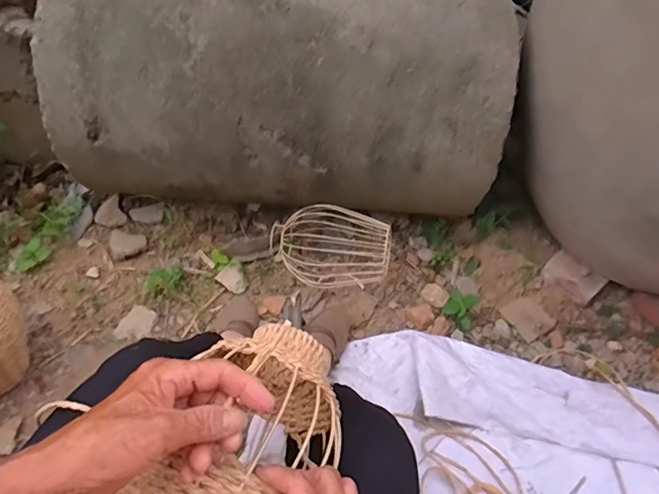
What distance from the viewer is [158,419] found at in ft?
0.927

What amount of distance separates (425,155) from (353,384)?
0.461 meters

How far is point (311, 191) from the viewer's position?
1010mm

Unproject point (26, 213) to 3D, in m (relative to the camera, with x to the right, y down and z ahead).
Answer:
(-0.721, -0.079, 1.144)

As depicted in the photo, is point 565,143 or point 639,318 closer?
point 565,143

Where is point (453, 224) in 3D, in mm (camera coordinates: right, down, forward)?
(310, -56, 1202)

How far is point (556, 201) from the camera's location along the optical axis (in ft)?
3.189

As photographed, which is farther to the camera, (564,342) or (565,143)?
(564,342)

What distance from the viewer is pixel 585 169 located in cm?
84.8

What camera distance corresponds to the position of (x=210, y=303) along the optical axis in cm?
104.7

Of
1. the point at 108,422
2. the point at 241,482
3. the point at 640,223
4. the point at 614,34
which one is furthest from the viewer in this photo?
the point at 640,223

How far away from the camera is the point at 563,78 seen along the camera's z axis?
0.807m

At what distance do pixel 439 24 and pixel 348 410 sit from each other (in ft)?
2.266

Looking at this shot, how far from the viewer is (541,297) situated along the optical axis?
1104 mm

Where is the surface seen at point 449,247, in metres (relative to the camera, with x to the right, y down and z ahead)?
(0.297, 0.001, 1.187)

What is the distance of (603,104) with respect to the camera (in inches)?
29.99

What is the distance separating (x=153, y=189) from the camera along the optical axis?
1021 mm

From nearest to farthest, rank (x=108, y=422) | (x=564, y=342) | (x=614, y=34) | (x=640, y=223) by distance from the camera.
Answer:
(x=108, y=422), (x=614, y=34), (x=640, y=223), (x=564, y=342)

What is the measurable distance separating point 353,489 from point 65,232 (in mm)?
1017

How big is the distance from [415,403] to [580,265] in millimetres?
538

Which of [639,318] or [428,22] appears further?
[639,318]

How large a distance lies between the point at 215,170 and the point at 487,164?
538 millimetres

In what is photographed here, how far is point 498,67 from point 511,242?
45.9 cm
